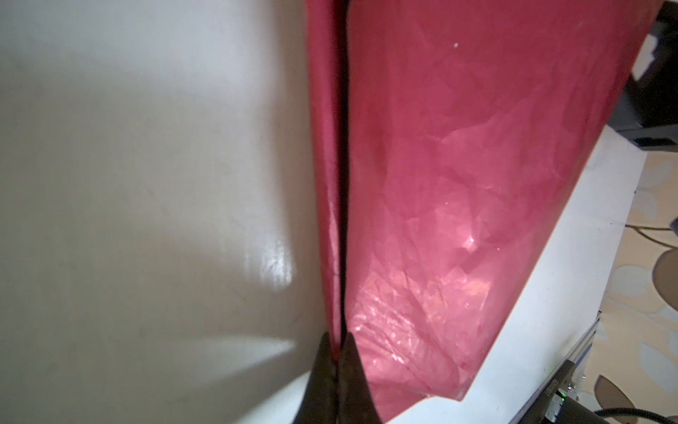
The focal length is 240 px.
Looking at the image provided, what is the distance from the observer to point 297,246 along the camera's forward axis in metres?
0.081

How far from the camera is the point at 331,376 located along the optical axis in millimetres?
71

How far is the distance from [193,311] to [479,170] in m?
0.108

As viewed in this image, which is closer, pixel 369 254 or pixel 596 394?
pixel 369 254

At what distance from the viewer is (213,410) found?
77mm

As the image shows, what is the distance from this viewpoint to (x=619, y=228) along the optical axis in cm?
40.5

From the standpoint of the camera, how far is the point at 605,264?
1.343ft

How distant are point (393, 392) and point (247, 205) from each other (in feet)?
0.391

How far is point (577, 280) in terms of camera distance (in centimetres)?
31.9

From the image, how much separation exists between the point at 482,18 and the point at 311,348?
0.124 metres

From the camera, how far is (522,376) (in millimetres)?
267

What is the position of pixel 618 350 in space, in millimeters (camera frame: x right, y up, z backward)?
(600, -277, -506)

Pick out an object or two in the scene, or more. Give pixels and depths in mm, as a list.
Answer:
- red wrapping sheet [477, 183]: 94 mm

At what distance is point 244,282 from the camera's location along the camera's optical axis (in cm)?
7.4

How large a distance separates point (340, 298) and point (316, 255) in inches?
0.74

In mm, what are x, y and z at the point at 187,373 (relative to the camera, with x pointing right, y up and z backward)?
(-45, -45, -70)

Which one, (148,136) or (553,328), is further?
(553,328)

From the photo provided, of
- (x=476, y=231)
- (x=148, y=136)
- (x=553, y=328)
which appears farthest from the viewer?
(x=553, y=328)
